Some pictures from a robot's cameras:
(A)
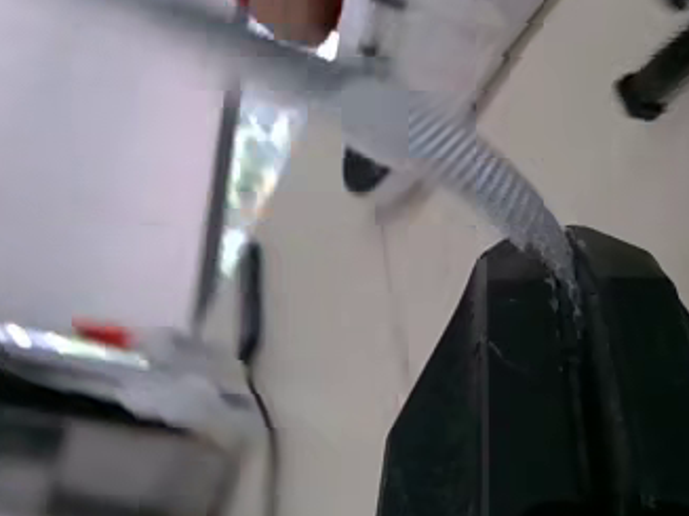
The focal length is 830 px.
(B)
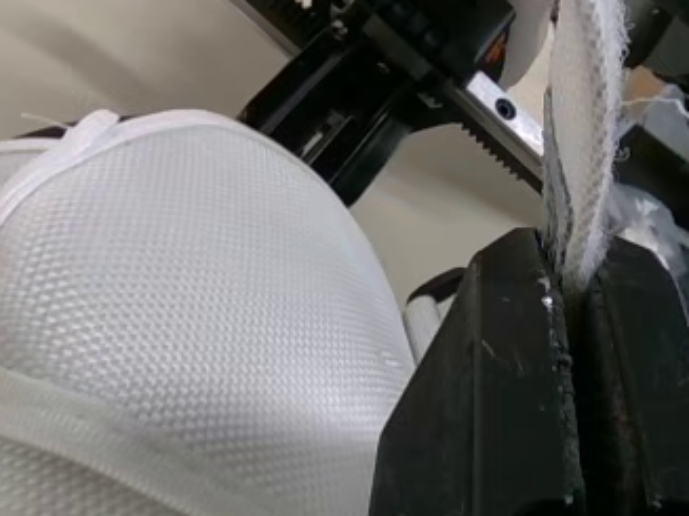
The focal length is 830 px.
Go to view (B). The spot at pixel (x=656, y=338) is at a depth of 6.7 cm.
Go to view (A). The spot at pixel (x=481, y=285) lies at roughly 7.6 cm from the camera.
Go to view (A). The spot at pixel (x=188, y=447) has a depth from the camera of 58.1 cm.
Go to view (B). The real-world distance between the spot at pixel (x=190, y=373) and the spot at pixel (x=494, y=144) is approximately 12.8 cm.
